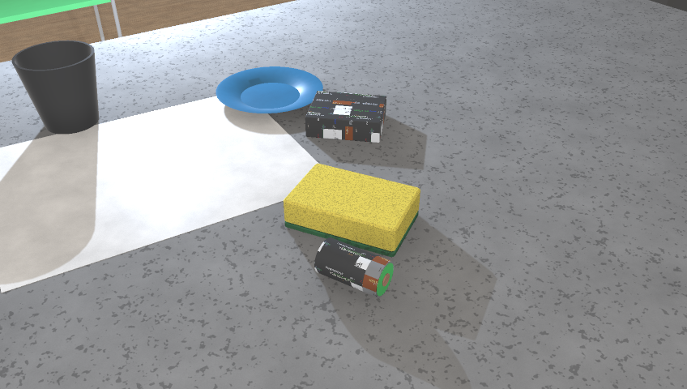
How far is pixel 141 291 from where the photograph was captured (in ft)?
1.773

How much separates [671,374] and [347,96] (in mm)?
473

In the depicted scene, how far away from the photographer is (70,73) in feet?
2.344

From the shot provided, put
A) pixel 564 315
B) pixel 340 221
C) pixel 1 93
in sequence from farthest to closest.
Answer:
pixel 1 93
pixel 340 221
pixel 564 315

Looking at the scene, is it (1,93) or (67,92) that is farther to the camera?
(1,93)

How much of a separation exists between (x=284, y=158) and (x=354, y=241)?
17.5cm

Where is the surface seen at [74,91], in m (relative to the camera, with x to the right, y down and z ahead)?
(-0.314, -0.120, 0.730)

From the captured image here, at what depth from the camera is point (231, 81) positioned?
2.803ft

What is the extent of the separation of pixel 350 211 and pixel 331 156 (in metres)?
0.157

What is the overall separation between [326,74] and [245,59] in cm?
13.5

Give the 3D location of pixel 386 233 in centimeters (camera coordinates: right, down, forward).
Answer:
(3.9, 3.5, 56.2)

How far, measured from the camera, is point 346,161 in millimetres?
711

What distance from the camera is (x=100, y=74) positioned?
2.966 feet

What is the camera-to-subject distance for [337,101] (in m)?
0.774

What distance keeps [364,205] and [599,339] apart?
229 mm

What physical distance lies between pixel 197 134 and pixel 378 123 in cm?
22.1

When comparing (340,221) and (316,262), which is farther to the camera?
(340,221)

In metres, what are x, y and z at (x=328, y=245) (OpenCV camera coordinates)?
(-0.013, 0.044, 0.540)

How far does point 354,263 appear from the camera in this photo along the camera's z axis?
0.525 meters

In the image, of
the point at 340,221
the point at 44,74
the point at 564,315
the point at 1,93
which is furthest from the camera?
the point at 1,93

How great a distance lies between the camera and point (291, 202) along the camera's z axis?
592mm

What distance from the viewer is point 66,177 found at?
0.685 m
